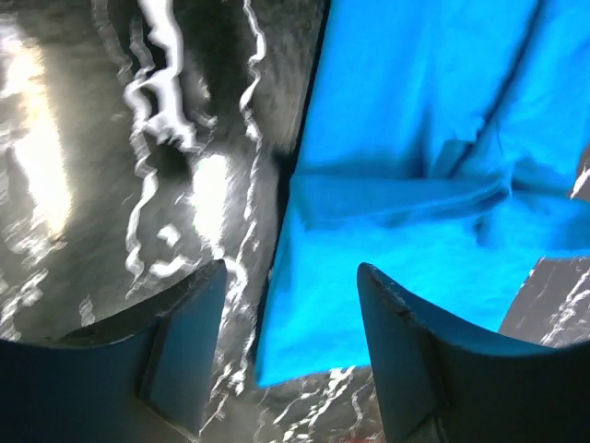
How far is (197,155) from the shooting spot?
6.64 inches

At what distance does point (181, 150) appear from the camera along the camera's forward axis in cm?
16.5

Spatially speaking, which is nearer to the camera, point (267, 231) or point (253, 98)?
point (253, 98)

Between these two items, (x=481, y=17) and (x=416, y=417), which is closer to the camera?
(x=416, y=417)

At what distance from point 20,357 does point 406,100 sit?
0.605 ft

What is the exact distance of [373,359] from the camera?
10.1 centimetres

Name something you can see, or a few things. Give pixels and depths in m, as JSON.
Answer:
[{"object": "blue t-shirt", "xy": [415, 157], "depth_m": 0.201}]

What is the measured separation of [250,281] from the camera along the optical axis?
22.2cm

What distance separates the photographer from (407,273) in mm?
257

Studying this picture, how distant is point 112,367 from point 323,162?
0.150 meters

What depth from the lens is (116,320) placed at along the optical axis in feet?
0.271

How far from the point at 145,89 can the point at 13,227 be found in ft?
0.280

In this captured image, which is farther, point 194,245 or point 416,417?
point 194,245

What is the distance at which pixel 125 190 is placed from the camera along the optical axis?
0.165m

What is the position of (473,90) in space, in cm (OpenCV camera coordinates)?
(9.6, -7.3, 19.4)

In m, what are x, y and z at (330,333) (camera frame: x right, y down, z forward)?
(0.025, 0.078, 0.259)

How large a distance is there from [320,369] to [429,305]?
195 mm

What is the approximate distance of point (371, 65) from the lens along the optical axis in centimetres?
16.7
